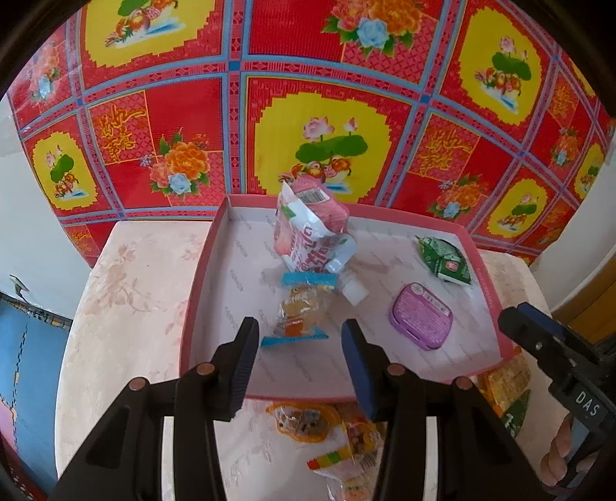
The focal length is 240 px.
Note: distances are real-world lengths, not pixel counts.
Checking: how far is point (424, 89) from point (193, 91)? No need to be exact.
7 inches
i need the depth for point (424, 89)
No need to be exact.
5 inches
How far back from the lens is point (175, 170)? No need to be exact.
7 inches
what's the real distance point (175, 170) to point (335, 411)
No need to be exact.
9 inches
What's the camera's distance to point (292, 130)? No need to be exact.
6 inches
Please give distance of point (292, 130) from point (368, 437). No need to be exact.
9 inches
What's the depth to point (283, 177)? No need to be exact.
8 inches
